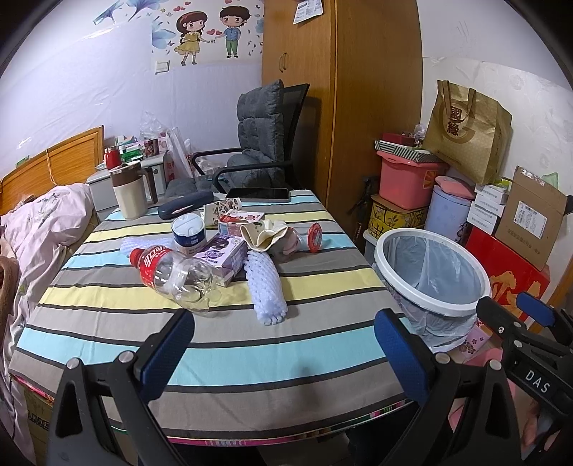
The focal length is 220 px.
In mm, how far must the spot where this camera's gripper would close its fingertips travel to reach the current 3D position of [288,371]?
95

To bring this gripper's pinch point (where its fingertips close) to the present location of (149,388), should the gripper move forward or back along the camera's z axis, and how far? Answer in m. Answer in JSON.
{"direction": "back", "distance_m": 0.073}

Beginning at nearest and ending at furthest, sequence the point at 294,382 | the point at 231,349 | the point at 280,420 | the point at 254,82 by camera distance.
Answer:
the point at 280,420, the point at 294,382, the point at 231,349, the point at 254,82

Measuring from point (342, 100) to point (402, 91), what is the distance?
357mm

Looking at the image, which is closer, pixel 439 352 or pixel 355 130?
pixel 439 352

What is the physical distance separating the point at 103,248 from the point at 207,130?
1.135 metres

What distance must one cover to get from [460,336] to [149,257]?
18.41 inches

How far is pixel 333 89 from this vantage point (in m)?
0.611

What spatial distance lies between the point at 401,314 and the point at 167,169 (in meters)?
1.157

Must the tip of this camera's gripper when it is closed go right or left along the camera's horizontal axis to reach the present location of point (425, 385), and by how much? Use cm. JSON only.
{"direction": "right", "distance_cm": 5.0}

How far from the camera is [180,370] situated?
17.1 cm

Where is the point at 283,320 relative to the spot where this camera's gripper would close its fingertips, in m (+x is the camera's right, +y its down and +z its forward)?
(0.001, 0.048, 0.104)

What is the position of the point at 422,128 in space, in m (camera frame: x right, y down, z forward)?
(0.640, -0.541, 0.760)

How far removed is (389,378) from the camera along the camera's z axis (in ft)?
0.544

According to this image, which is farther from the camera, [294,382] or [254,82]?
[254,82]

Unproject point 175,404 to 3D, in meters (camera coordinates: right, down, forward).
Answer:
(-0.095, 0.139, 0.140)

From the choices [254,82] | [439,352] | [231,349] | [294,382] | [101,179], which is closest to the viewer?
[439,352]

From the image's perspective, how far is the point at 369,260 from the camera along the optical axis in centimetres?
98.7

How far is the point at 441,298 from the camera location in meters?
0.386

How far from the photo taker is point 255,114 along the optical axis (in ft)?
2.206

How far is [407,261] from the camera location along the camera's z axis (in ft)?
1.462

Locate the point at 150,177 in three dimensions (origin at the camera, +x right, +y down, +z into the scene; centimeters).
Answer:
(-30.9, -16.1, 42.8)

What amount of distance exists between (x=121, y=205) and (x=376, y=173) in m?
0.944

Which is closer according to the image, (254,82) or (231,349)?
(231,349)

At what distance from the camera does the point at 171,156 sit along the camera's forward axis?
1.024m

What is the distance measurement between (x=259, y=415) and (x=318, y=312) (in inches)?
5.34

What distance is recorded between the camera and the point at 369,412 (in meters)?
0.139
